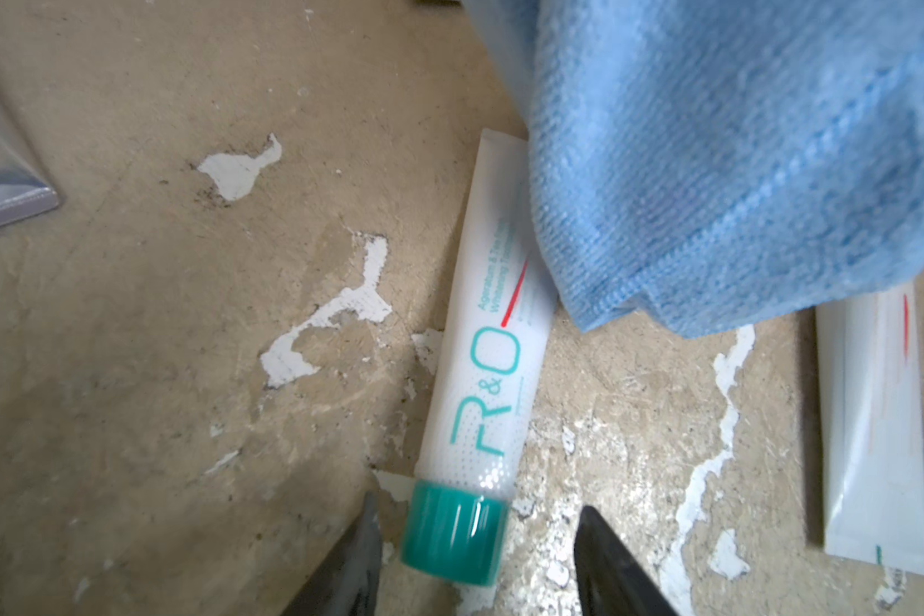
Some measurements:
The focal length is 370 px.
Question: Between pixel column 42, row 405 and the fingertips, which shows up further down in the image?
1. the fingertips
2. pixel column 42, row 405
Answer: 1

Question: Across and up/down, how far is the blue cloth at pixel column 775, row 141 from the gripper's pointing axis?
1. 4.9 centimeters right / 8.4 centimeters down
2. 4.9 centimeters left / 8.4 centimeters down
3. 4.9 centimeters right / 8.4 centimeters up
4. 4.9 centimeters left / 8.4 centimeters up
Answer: 3

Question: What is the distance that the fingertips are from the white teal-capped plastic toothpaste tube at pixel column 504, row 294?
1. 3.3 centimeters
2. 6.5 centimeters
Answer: 2

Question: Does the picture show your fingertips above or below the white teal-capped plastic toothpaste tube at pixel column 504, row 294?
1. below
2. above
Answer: 1

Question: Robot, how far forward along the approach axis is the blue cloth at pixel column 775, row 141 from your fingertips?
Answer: 0.6 centimeters.

